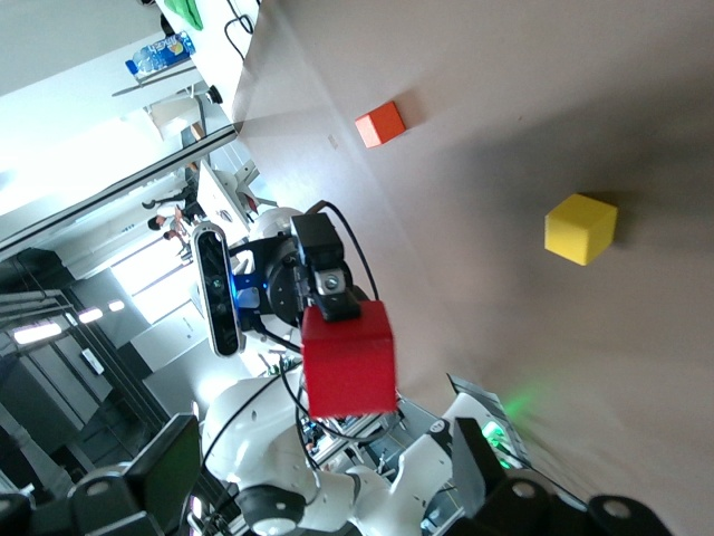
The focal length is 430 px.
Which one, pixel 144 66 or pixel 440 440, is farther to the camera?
pixel 144 66

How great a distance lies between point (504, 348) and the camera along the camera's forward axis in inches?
30.48

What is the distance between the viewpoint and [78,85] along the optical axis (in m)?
2.296

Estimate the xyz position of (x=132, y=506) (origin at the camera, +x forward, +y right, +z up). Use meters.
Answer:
(0.103, -0.055, -0.057)

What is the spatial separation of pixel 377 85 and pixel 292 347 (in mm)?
411

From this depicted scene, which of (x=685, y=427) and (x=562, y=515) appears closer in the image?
(x=562, y=515)

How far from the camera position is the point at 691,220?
14.77 inches

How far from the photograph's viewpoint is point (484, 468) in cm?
11.6

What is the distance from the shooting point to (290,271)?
44.9 centimetres

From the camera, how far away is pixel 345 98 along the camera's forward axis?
2.430ft

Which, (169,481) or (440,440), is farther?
(440,440)

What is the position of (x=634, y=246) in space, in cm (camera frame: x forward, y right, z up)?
(43.6, 28.0, 2.4)

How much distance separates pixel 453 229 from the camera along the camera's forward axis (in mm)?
692

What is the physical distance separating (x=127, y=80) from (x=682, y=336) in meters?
2.918

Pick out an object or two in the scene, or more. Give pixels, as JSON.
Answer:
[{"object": "red block", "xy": [349, 359]}]

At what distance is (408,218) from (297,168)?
461 millimetres

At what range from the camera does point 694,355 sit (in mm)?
451

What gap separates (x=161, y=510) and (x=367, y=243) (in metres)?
0.928
